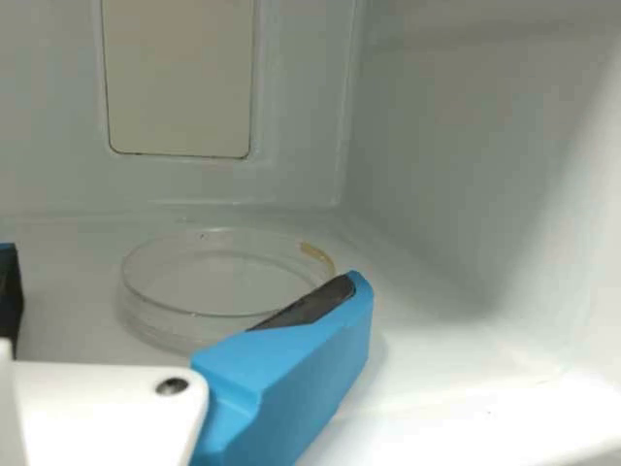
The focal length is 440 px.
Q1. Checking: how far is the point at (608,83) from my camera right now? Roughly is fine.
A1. ~6 inches.

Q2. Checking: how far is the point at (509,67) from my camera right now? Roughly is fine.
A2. ~8 inches.

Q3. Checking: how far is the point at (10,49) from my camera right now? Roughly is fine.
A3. ~10 inches.

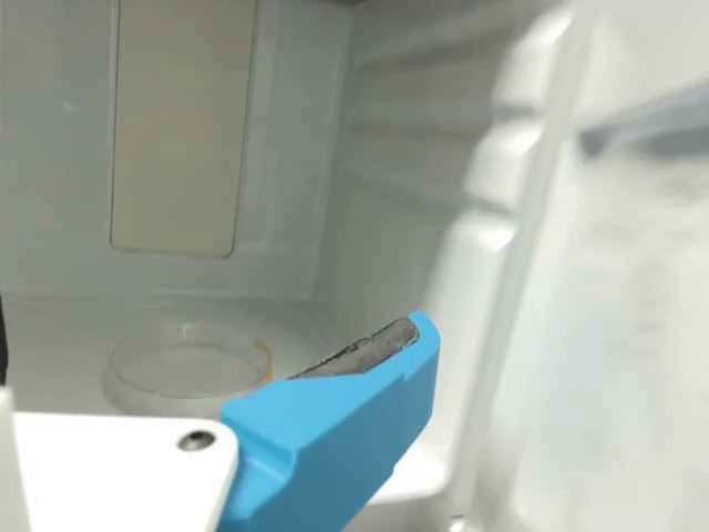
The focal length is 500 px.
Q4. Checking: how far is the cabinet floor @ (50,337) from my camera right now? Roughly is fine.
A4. ~14 inches.

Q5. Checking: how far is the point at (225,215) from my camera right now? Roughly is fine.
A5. ~17 inches.

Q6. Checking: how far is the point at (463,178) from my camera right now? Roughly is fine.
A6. ~11 inches.

